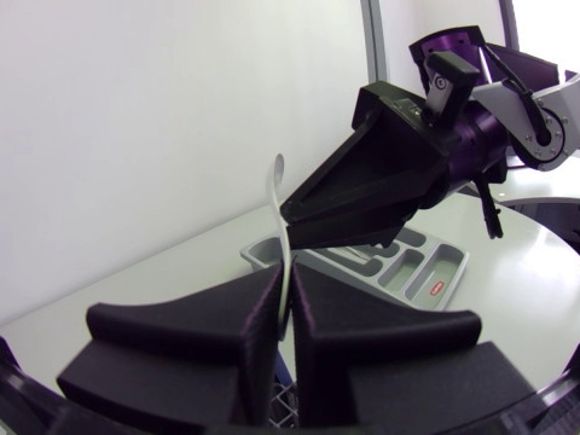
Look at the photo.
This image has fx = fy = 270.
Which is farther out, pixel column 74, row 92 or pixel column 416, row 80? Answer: Pixel column 416, row 80.
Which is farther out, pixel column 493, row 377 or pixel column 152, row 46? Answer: Pixel column 152, row 46.
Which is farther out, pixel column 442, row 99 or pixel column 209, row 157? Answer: Pixel column 209, row 157.
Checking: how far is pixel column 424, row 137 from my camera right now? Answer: 13.3 cm.
